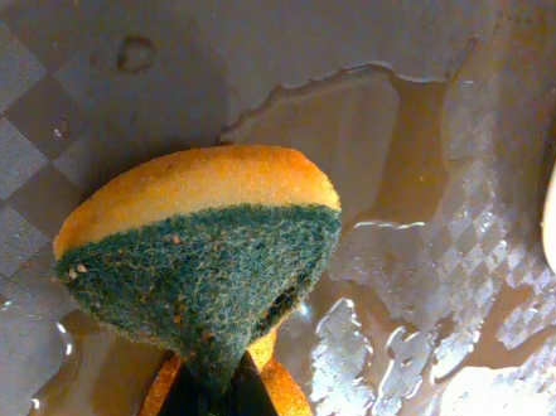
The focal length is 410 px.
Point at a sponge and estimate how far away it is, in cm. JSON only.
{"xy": [193, 246], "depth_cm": 7.4}
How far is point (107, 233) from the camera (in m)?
0.077
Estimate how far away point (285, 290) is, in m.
0.085
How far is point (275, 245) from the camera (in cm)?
7.8
